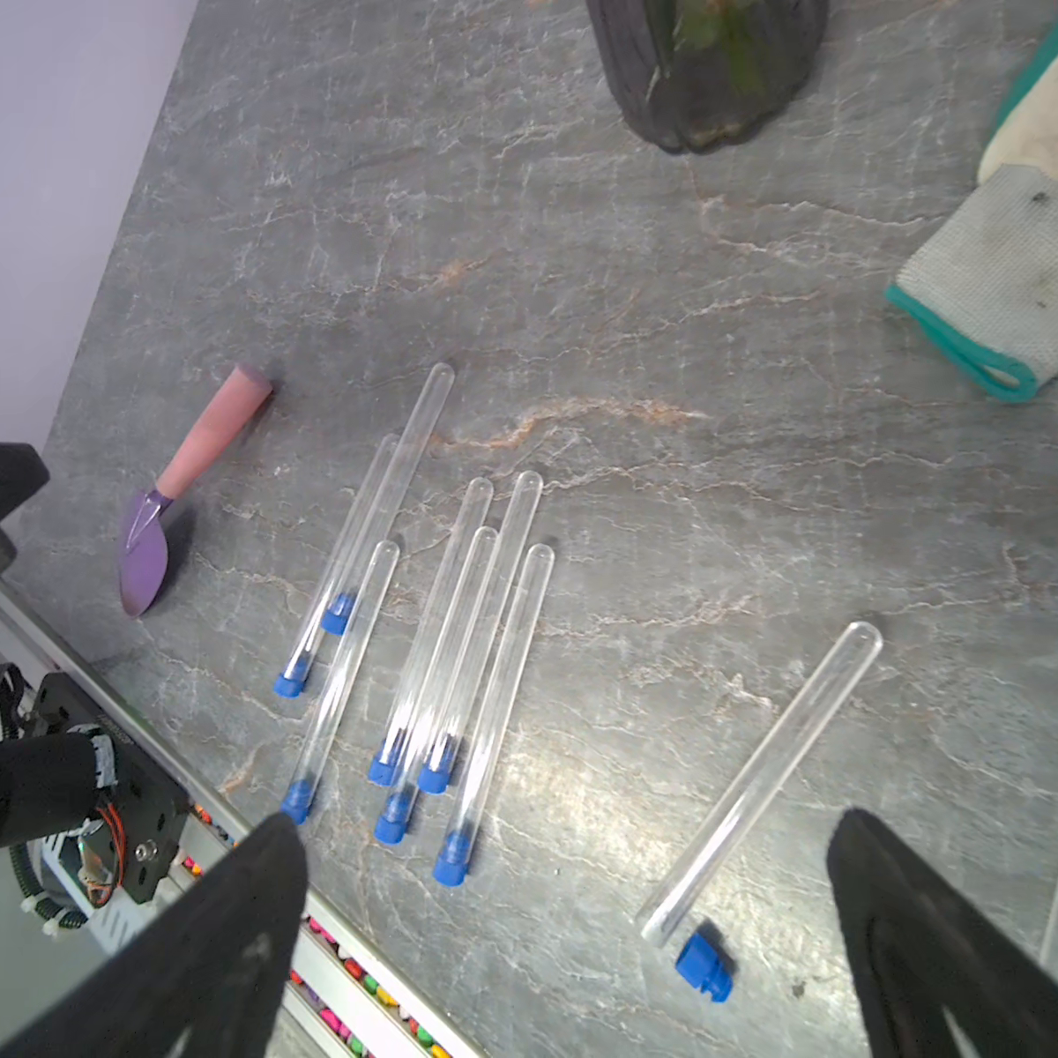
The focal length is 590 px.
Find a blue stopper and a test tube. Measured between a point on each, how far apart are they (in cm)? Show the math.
Blue stopper: pixel (704, 972), depth ~ 23.2 cm
Test tube: pixel (792, 736), depth ~ 24.3 cm
Difference across the image ~ 9.1 cm
Depth difference = 24.3 - 23.2 = 1.1 cm
Total distance = sqrt(difference across the image**2 + depth difference**2) = sqrt(9.1**2 + 1.1**2) = 9.2 cm
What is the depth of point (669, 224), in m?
0.303
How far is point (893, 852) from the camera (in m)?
0.083
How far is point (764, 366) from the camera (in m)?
0.271
